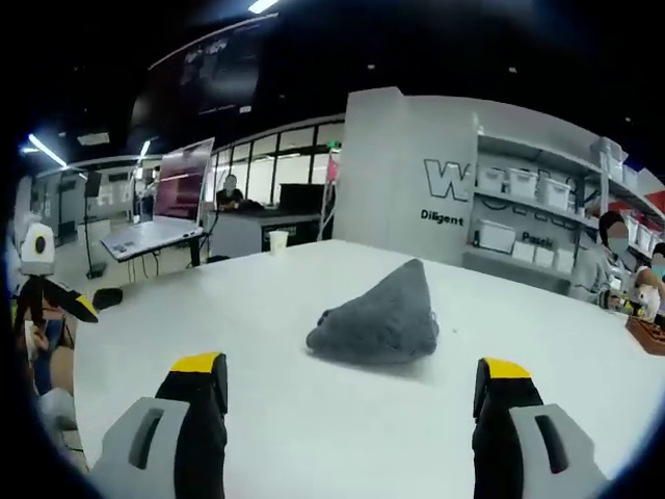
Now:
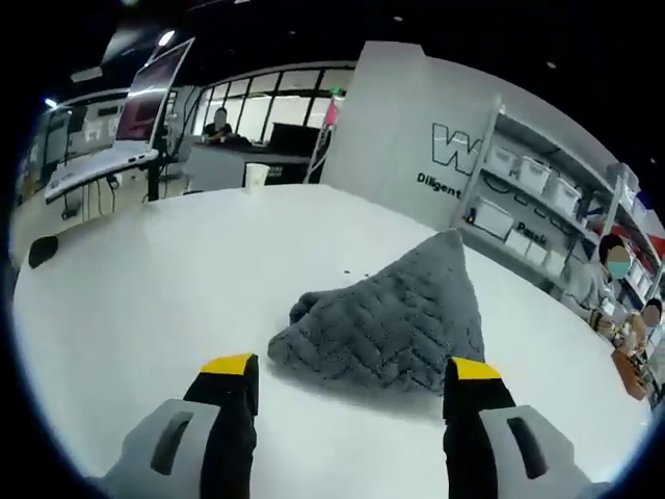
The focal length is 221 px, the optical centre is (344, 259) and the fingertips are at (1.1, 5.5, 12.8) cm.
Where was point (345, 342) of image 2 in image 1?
[349, 331]
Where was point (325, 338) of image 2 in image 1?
[337, 330]
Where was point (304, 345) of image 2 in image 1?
[325, 336]
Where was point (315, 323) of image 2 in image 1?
[330, 322]
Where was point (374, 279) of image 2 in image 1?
[363, 295]
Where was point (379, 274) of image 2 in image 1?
[366, 292]
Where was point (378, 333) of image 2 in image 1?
[364, 324]
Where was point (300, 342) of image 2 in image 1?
[323, 335]
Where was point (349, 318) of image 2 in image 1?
[350, 317]
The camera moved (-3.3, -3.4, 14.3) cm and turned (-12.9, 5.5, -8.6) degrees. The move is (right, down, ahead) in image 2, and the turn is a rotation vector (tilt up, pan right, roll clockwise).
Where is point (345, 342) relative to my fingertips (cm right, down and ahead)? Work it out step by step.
Match in image 1: (349, 331)
Lens distortion: small
Corrected for the turn = (349, 331) rotated by (12.9, -5.5, 8.6) degrees = (321, 278)
Shift in y = 278 − 342 = -64 px
Pixels from centre = 278 − 259 = 19 px
Depth = (focal length × move down − pixels from centre × move ahead) ÷ shift = (221 × (-3.4) − 19 × 14.3) ÷ (-64) = (-751.4 − 271.7) ÷ (-64) = -1023.1 ÷ (-64) = 16.0 cm
Right of the camera ≈ 0.1 cm
Down from the camera ≈ 6.3 cm
Offset = (right, down, depth) − fingertips = (0.1, 6.3, 16.0) − (1.1, 5.5, 12.8) = (-1.0, 0.8, 3.2) cm
Is that point where the fingertips would close? no
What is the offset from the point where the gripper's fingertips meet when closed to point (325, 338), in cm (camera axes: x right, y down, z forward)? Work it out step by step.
Match in image 1: (337, 330)
Lens distortion: small
Corrected for the turn = (337, 330) rotated by (12.9, -5.5, 8.6) degrees = (310, 275)
Shift in y = 275 − 338 = -63 px
Pixels from centre = 275 − 259 = 16 px
Depth = (focal length × move down − pixels from centre × move ahead) ÷ shift = (221 × (-3.4) − 16 × 14.3) ÷ (-63) = (-751.4 − 228.8) ÷ (-63) = -980.2 ÷ (-63) = 15.6 cm
Right of the camera ≈ -1.4 cm
Down from the camera ≈ 5.9 cm
Offset = (right, down, depth) − fingertips = (-1.4, 5.9, 15.6) − (1.1, 5.5, 12.8) = (-2.5, 0.4, 2.8) cm
Is that point where the fingertips would close? no
